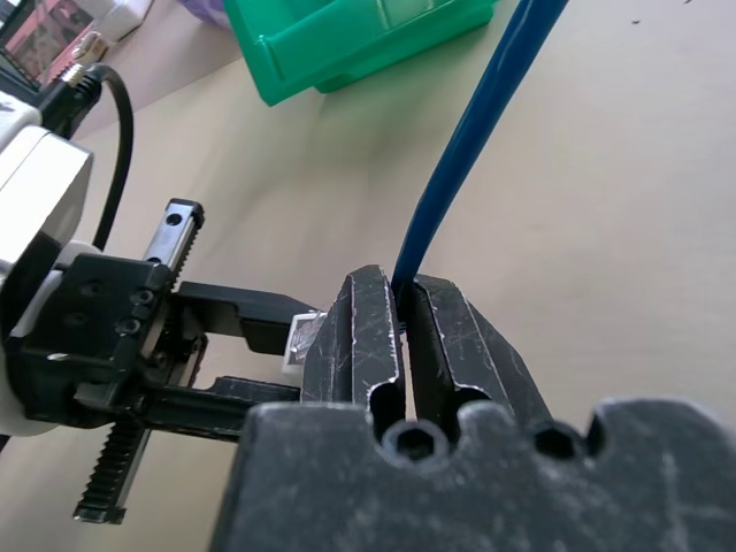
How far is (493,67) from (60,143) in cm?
9.3

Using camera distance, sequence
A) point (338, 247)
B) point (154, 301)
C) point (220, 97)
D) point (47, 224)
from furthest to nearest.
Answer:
point (220, 97)
point (338, 247)
point (154, 301)
point (47, 224)

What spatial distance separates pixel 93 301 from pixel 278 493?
0.10 meters

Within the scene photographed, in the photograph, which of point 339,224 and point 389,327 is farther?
point 339,224

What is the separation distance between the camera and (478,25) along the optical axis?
7.70 inches

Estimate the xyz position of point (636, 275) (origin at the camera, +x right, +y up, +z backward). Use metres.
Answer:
(0.072, 0.000, -0.119)

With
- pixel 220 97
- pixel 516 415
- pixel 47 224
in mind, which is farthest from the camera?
pixel 220 97

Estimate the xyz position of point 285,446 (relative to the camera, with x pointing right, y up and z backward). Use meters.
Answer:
(-0.008, -0.018, -0.046)

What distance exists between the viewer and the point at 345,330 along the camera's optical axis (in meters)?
0.07

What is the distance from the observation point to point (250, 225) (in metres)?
0.23

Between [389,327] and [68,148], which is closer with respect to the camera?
[389,327]

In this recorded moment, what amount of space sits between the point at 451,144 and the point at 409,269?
2.5 centimetres

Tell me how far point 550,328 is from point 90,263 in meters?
0.13

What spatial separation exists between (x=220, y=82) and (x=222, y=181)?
108 millimetres

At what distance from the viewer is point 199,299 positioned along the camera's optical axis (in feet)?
0.48

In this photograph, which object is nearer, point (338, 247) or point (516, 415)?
point (516, 415)

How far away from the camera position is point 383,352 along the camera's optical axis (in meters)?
0.07

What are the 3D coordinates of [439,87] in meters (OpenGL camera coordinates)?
(0.034, 0.081, -0.195)

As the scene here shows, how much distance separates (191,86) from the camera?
0.36 m

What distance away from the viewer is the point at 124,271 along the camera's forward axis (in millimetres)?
130

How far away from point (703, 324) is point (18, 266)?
0.16 metres

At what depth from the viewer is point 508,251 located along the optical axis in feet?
0.47

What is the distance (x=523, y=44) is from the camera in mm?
65
